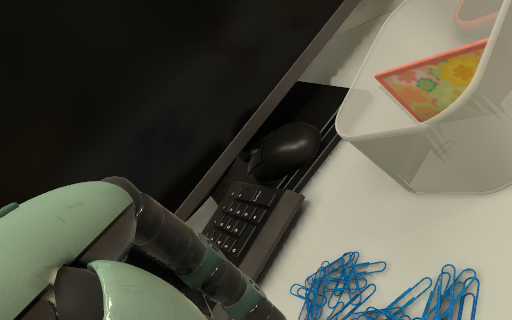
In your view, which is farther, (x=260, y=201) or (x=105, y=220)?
(x=260, y=201)

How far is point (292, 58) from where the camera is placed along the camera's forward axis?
0.509 m

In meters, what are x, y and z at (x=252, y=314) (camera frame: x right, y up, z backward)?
(-0.001, -0.051, -0.148)

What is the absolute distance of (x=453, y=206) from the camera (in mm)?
301

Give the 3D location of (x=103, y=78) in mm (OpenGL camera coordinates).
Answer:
(-148, 79, -433)

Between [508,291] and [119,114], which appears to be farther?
[119,114]

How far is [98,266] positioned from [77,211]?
0.62 inches

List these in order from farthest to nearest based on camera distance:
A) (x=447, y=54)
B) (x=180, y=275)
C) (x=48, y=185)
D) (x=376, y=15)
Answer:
(x=376, y=15) > (x=48, y=185) > (x=447, y=54) > (x=180, y=275)

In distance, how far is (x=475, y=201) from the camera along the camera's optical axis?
0.952 ft

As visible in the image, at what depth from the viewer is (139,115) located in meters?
0.457

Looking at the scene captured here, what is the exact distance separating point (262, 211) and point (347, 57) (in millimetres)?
253

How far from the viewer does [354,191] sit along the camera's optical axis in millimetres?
393

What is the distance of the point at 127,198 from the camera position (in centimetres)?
11.0

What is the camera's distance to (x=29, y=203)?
90mm

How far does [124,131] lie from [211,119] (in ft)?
0.307

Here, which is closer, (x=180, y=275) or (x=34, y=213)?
(x=34, y=213)

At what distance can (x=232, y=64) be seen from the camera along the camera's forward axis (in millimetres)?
482

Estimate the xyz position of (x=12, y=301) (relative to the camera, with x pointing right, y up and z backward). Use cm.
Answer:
(-3.4, -2.0, -6.2)

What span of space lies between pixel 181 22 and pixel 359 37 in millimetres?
251

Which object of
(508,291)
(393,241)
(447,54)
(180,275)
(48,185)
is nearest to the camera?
(180,275)

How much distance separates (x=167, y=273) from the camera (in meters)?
0.139

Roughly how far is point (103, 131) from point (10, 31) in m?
0.119
